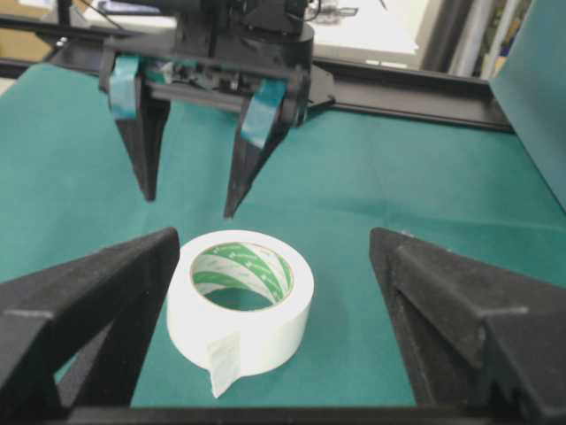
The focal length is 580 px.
3D distance between point (x=114, y=356) and the black frame rail at (x=407, y=84) - 0.88 m
3D distance between the roll at (x=266, y=328) and point (x=343, y=104) - 0.51 m
3D distance between point (x=487, y=37) and point (x=142, y=394) - 2.89 m
